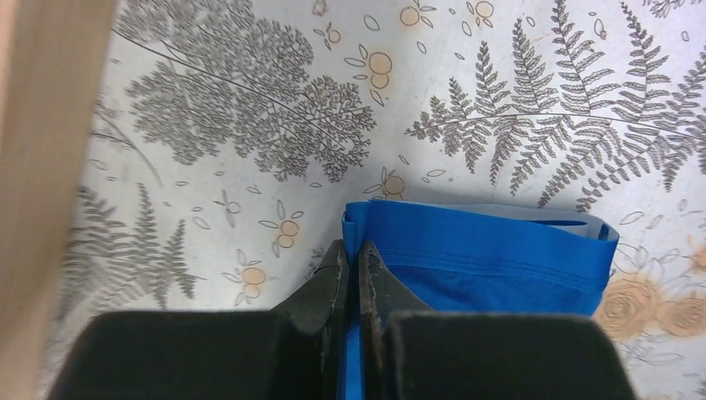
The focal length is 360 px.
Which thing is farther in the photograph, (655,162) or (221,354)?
(655,162)

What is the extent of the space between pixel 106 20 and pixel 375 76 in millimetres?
125

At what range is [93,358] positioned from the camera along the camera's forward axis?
3.2 centimetres

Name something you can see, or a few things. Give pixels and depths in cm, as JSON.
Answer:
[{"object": "blue briefs", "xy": [491, 267], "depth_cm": 16.9}, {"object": "fern-print tabletop", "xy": [250, 125], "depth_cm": 17.9}]

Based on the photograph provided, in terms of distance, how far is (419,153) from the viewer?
0.596 ft

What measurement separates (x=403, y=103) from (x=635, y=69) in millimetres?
110

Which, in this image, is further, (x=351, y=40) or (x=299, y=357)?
(x=351, y=40)

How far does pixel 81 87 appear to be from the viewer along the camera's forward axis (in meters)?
0.16

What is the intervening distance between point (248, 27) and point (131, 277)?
0.502ft

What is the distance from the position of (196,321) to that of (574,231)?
197 mm

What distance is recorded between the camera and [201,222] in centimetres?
19.5

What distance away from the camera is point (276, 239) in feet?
0.65

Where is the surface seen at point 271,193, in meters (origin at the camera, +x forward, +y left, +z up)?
(0.189, 0.044, 0.005)

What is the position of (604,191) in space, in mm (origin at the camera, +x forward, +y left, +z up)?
(186, -129, 7)

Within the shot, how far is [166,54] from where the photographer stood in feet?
0.55

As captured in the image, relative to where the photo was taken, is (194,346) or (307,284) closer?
(194,346)

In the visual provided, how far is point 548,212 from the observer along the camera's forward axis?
0.19m

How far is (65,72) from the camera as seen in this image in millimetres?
150
